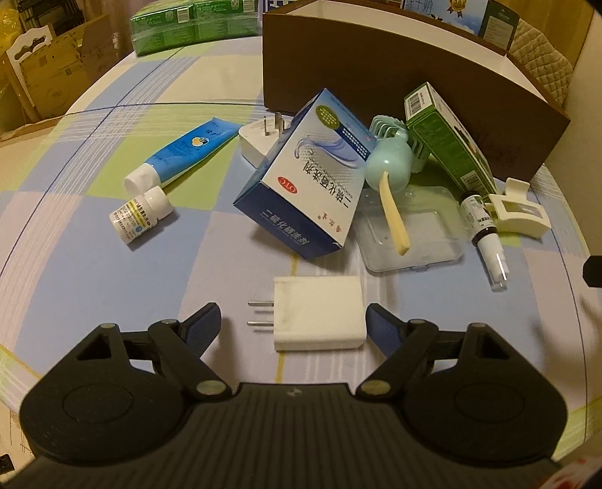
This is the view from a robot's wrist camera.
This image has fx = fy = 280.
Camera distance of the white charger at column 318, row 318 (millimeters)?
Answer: It's roughly 147 mm from the lens.
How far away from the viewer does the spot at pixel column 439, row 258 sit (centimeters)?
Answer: Estimated at 19.6 cm.
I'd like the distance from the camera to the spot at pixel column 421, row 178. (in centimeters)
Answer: About 25.1 cm from the camera.
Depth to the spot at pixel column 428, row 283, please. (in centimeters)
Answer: 18.9 cm, roughly.
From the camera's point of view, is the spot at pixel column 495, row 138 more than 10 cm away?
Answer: yes
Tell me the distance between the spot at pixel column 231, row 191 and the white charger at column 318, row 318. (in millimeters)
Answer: They're about 135 mm apart.
